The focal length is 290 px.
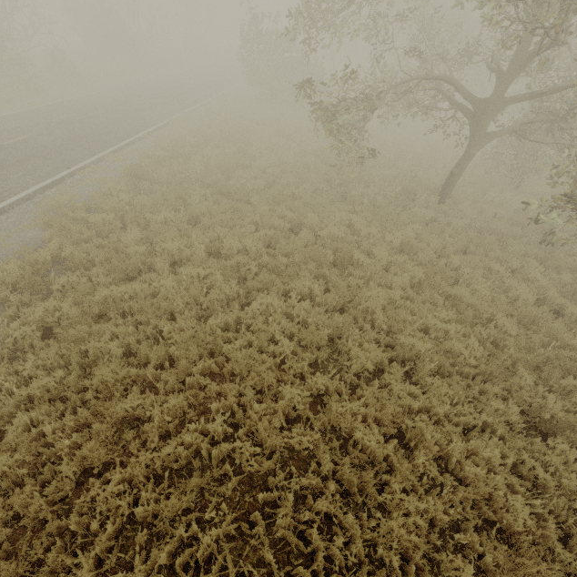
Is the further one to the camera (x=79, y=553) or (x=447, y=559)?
(x=447, y=559)

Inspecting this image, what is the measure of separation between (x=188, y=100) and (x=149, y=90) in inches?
147

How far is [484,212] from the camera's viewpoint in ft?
39.4

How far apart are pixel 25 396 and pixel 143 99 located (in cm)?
2181

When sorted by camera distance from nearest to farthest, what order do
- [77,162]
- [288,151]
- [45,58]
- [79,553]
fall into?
[79,553] < [77,162] < [288,151] < [45,58]

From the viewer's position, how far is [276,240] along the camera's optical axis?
29.1ft

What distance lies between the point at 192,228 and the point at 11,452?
6.49m

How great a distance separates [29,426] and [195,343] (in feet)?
9.03

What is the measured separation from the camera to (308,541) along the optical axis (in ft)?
13.2

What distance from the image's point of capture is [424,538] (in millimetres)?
3984

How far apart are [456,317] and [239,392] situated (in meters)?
5.57

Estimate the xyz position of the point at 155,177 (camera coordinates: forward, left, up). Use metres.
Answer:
(10.98, 5.01, 4.20)

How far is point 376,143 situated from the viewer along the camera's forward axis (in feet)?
58.4

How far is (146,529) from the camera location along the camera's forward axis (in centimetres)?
384

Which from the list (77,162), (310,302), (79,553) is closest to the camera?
(79,553)

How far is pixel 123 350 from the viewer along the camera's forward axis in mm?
5858

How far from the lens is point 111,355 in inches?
221

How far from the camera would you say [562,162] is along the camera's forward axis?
1117 cm

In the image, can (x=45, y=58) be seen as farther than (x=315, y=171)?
Yes

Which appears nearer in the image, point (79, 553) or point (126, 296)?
point (79, 553)

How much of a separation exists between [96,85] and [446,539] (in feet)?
107

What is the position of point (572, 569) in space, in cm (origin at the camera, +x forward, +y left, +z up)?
(370, -362, -357)

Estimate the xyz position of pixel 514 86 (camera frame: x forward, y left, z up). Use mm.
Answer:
(20201, -15793, 14064)
